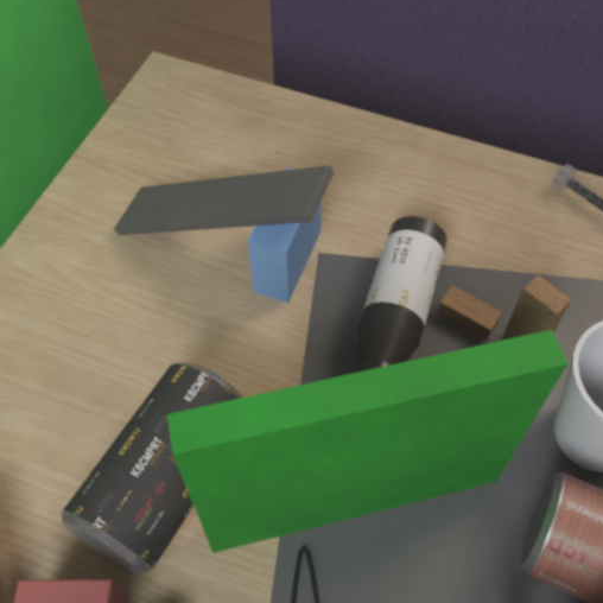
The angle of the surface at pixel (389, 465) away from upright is 0°.
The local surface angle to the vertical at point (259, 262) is 0°.
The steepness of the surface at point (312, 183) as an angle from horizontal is 28°.
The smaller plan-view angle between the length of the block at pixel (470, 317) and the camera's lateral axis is 35°.
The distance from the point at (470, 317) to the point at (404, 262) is 67 millimetres.
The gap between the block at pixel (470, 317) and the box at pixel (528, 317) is 9 millimetres.
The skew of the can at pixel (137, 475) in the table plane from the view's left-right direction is 60°.
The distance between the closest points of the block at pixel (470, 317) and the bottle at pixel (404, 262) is 8 millimetres.
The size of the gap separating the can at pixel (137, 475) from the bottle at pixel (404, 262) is 77 millimetres.
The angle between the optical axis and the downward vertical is 32°.
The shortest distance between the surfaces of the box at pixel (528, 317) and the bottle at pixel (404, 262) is 59 millimetres.
